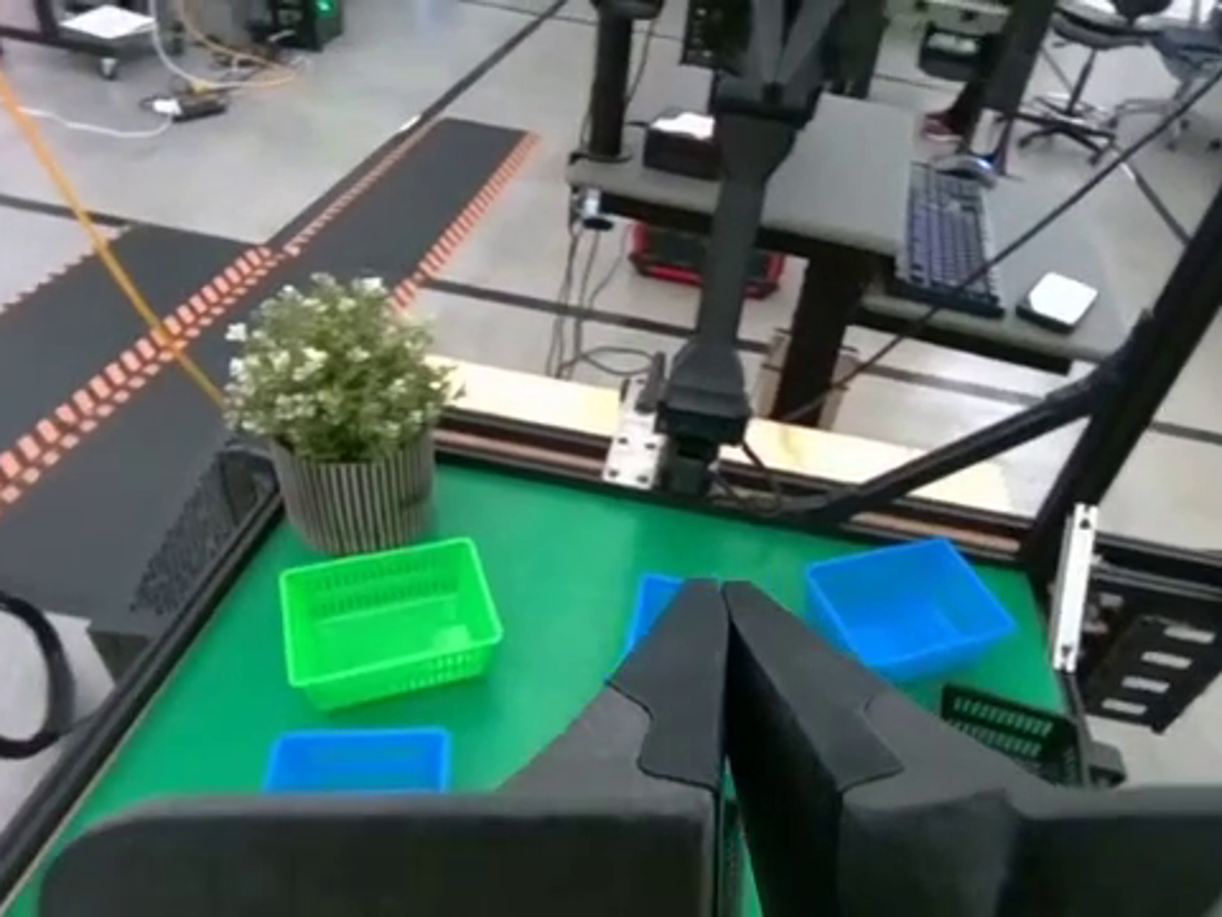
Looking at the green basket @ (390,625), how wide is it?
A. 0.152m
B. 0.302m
A
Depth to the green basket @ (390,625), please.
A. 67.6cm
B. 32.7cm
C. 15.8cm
A
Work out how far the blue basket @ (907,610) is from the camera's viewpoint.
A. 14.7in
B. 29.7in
B
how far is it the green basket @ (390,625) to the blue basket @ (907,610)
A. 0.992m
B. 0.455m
B
